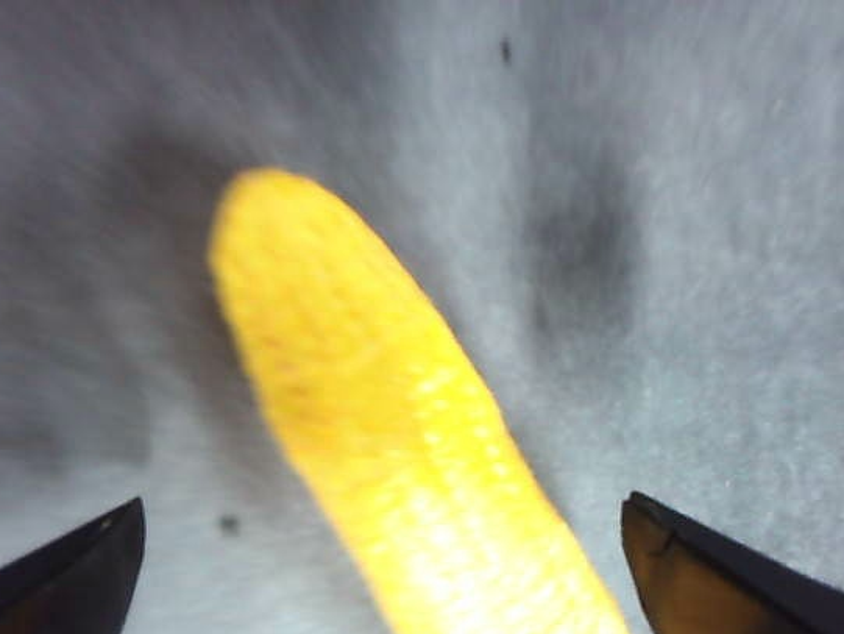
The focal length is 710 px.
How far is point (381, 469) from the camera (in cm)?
12.0
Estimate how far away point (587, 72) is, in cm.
16.5
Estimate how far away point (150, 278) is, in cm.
14.2
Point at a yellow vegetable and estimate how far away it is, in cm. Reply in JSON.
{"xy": [379, 409], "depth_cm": 11.8}
